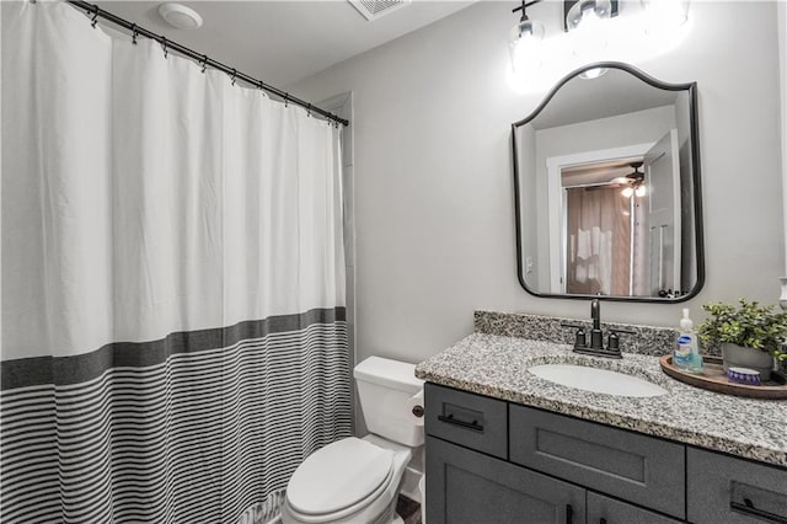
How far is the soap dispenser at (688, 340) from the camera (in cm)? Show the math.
Opposite edges: (683, 307), (698, 373)
Physical span ~ 20.3 cm
Span in the image = sqrt((698 - 683)**2 + (373 - 307)**2) = 68 px
Focal length ~ 340 px
Distance from the camera = focal length * physical span / span in the image = 340 * 20.3 / 68 = 101.5 cm
